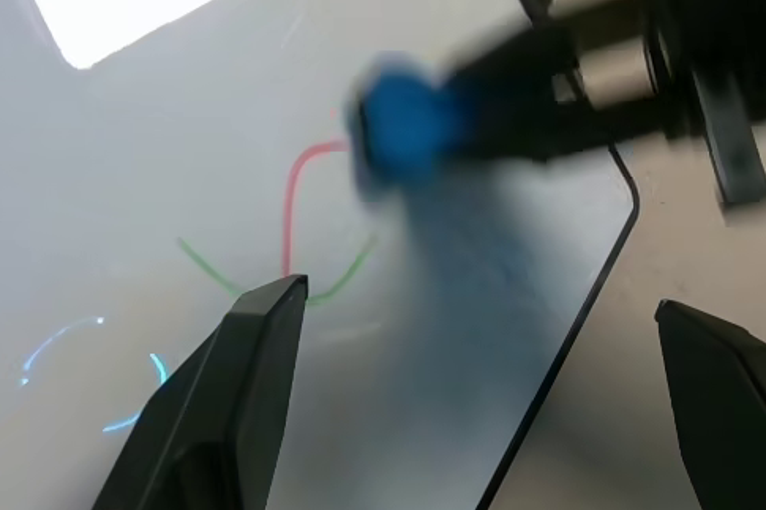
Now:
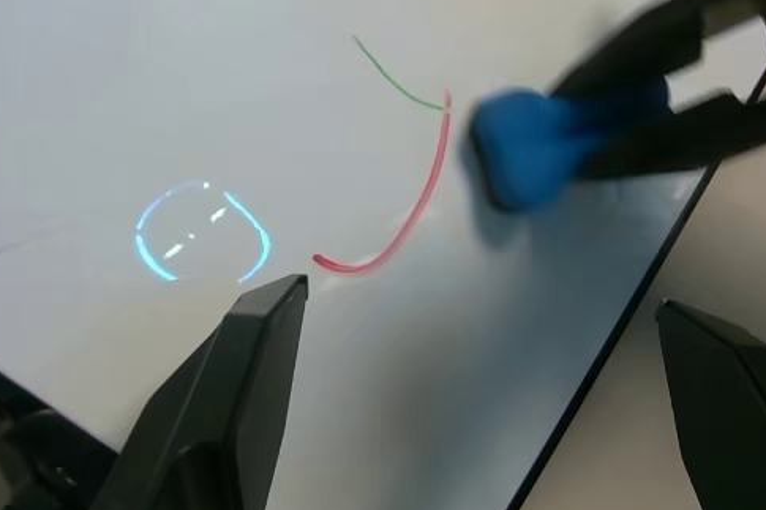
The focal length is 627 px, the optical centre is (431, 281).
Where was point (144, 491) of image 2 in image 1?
on the gripper
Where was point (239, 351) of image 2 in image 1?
on the gripper
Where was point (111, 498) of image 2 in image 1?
on the gripper
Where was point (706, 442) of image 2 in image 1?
on the gripper
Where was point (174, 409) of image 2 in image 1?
on the gripper
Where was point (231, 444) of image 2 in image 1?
on the gripper
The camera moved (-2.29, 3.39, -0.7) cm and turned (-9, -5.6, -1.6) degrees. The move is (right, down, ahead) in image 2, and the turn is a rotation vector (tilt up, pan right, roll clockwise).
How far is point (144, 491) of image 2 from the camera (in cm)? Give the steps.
In image 1: it moves with the camera, so can't triangulate
Depth ≈ 6.9 cm
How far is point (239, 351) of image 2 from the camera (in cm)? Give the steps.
In image 1: it moves with the camera, so can't triangulate
Depth ≈ 9.2 cm
